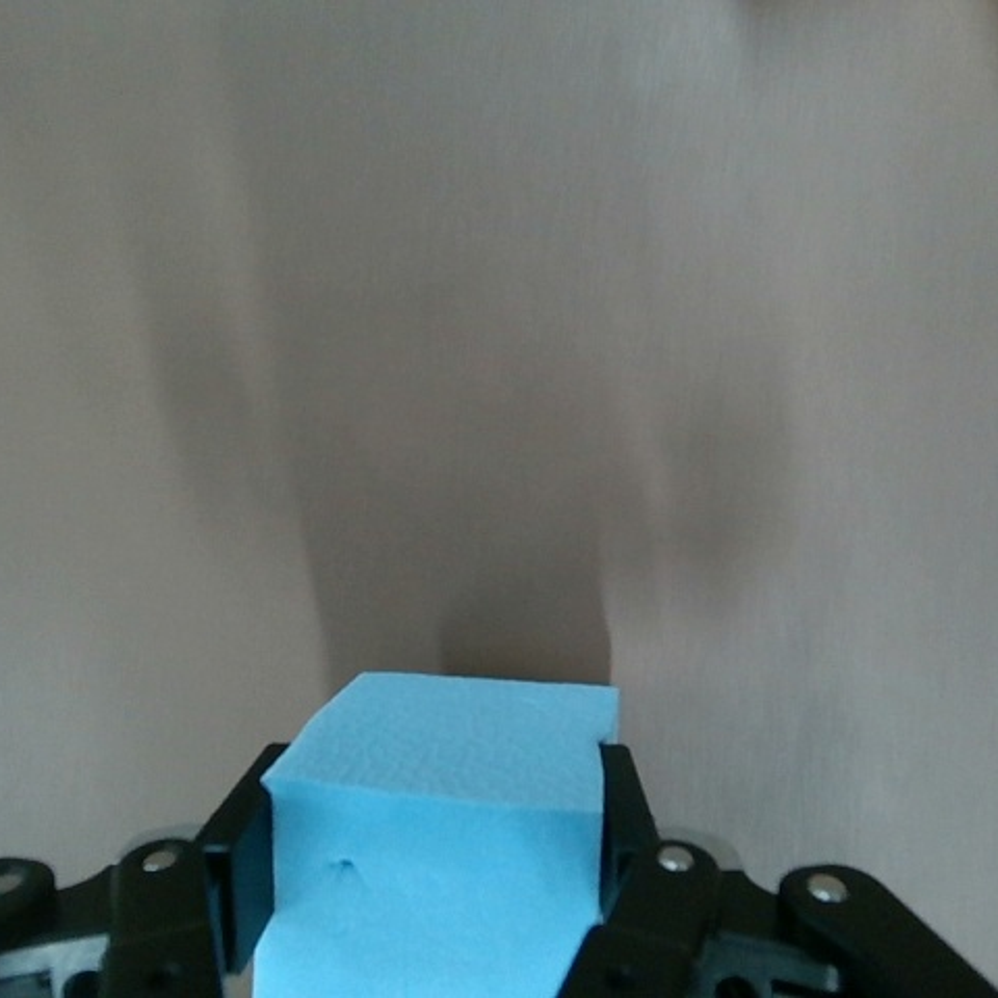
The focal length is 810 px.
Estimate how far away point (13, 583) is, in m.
0.222
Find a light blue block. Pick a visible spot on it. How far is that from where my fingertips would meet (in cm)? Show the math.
Where the fingertips would meet: at (444, 812), depth ≈ 16.4 cm
Light blue block: at (439, 799), depth ≈ 12.7 cm
Forward = object depth − fingertip depth = 12.7 − 16.4 = -3.7 cm
Right of the fingertips ≈ 0.2 cm
Down from the fingertips ≈ -1.6 cm
Total distance = √(forward² + right² + down²) = √((-3.7)² + 0.2² + (-1.6)²) = 4.0 cm
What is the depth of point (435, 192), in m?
0.178
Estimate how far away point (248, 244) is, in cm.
19.0
